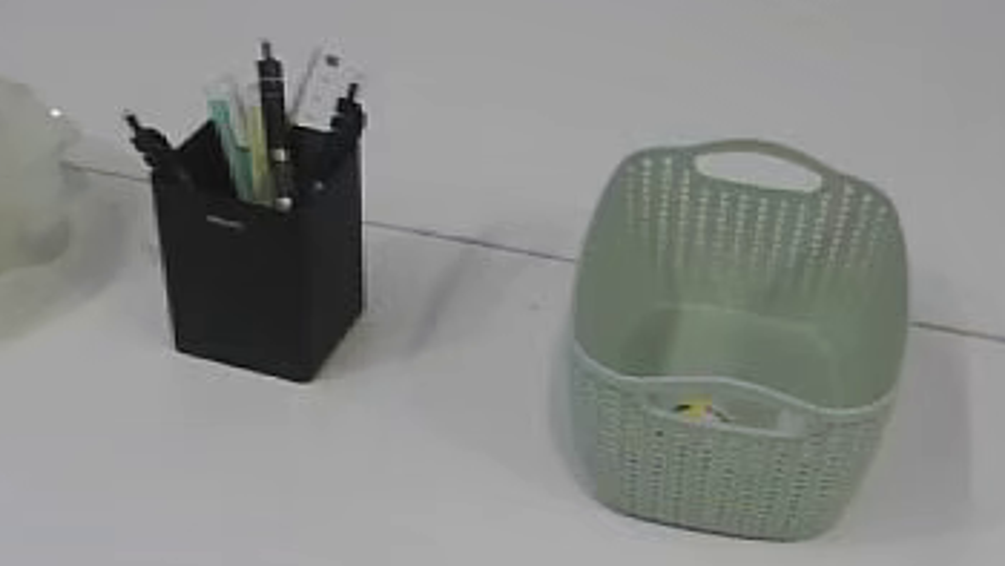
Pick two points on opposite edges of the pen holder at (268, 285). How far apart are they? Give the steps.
Real span ≈ 9.4 cm
Opposite edges: (161, 255), (359, 249)
Apparent span = √((359 - 161)² + (255 - 249)²) = 198 px
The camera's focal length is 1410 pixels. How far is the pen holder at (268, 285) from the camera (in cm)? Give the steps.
Depth = focal length · real span / apparent span = 1410 · 9.4 / 198 = 66.9 cm
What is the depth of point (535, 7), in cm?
106.6
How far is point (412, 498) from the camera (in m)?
0.652
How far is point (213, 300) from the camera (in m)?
0.687
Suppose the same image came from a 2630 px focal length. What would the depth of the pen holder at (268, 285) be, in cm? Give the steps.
Depth = focal length · real span / apparent span = 2630 · 9.4 / 198 = 124.9 cm
